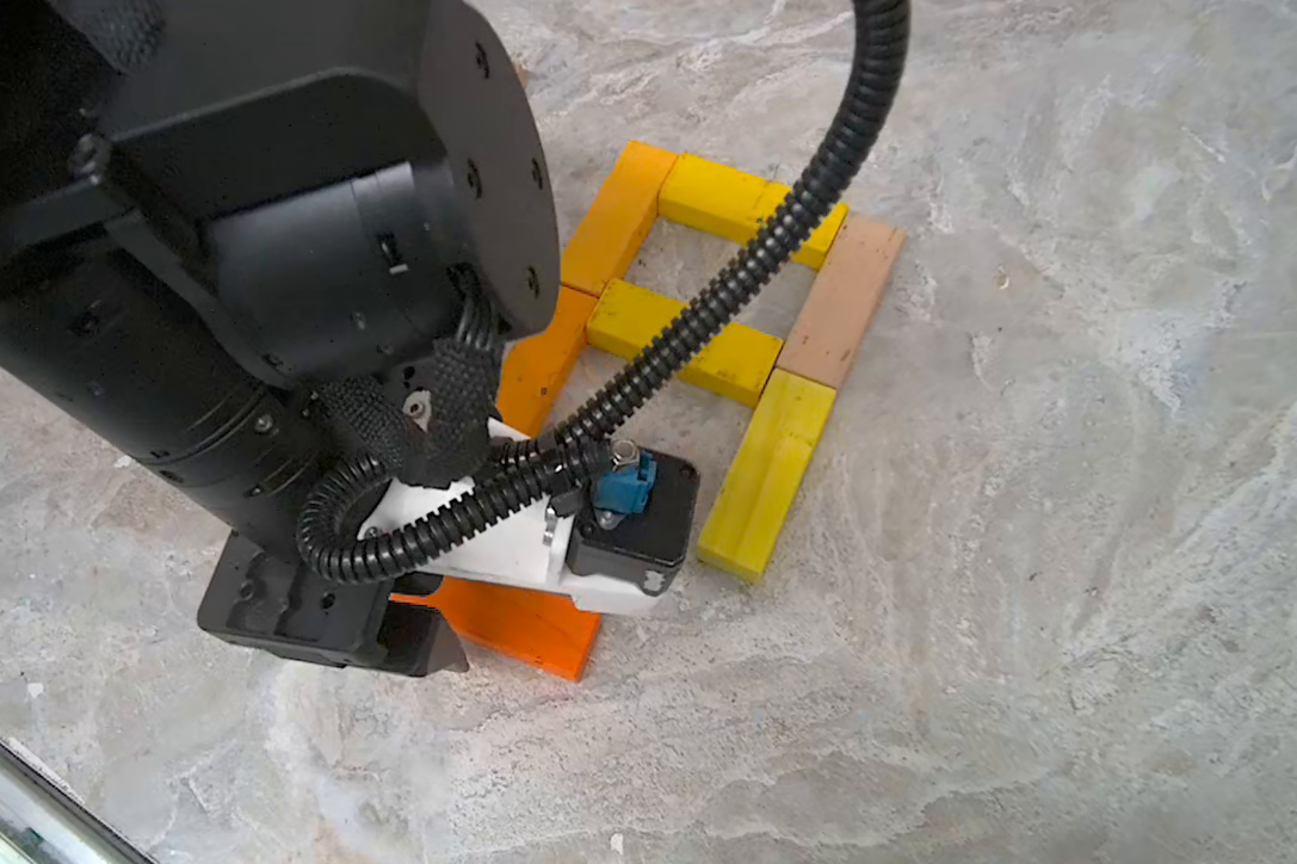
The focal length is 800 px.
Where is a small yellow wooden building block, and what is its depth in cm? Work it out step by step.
Position in the image: (624, 209)
Opposite edges: (579, 291), (657, 148)
Apparent size = √((657 - 579)² + (291 - 148)²) = 163 px
Physical size ≈ 8.7 cm
Distance = focal length × physical size / apparent size = 800 × 8.7 / 163 = 42.7 cm
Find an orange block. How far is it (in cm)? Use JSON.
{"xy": [537, 627], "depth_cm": 33.9}
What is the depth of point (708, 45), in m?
0.465
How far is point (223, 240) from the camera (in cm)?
15.1
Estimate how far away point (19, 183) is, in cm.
13.6
